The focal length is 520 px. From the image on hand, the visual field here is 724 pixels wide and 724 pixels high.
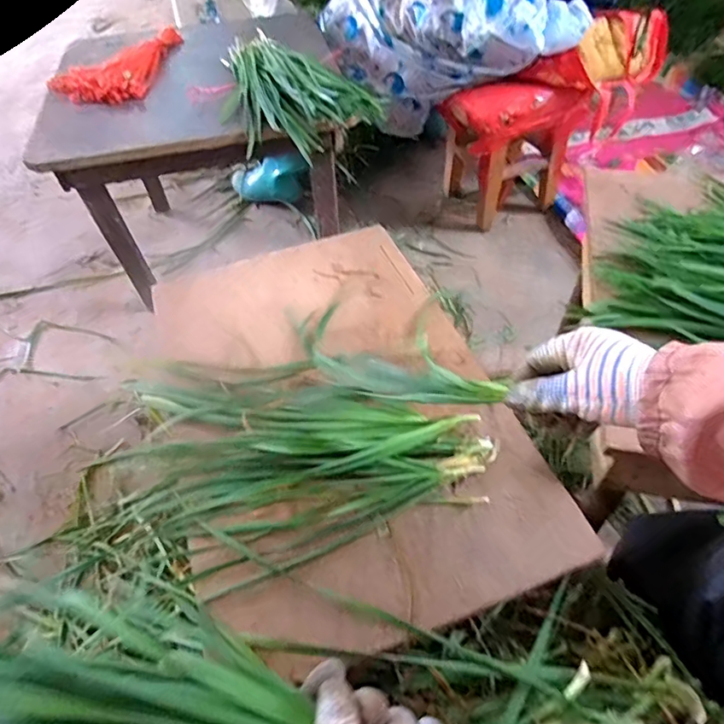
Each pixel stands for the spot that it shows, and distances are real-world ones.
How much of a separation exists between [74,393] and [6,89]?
182.1 centimetres

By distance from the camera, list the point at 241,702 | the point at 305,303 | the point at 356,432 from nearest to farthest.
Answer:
the point at 241,702, the point at 356,432, the point at 305,303

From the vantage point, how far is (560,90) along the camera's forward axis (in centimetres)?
110.4

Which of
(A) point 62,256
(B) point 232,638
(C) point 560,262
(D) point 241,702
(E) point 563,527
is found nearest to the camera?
(D) point 241,702

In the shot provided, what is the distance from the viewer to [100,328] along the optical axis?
3.968 ft

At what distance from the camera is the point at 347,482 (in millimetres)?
507

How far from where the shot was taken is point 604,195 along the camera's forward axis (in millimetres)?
707

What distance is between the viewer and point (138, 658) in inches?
11.64

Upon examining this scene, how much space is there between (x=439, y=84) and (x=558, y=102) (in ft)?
0.842

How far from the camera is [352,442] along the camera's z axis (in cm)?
51.9

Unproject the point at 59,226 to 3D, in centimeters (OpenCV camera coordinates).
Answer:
(-87.5, -39.1, 151.4)

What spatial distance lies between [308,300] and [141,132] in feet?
1.759

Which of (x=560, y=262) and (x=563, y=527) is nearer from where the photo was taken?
(x=563, y=527)

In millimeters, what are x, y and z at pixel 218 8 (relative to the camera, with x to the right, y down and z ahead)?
(-582, -1428, 2120)

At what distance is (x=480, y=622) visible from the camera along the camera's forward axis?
50.0 cm

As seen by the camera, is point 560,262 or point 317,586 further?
point 560,262

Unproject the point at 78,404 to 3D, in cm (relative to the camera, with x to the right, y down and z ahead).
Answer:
(-57.9, 8.6, 107.2)

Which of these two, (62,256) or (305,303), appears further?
(62,256)

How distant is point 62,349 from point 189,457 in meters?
0.811

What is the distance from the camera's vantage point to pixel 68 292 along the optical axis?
129.0cm

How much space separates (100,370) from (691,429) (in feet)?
3.689

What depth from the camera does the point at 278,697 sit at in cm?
28.1

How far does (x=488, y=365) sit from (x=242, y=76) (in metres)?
0.750
